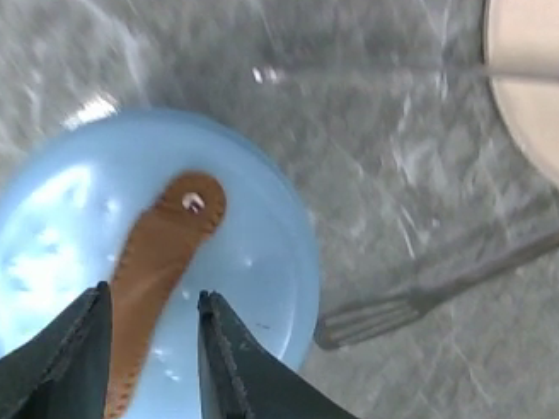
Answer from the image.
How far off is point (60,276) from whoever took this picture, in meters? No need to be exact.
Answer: 0.19 m
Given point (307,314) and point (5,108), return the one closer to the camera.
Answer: point (307,314)
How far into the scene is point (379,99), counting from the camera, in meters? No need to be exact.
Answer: 0.36 m
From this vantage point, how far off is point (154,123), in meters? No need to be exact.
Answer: 0.19 m
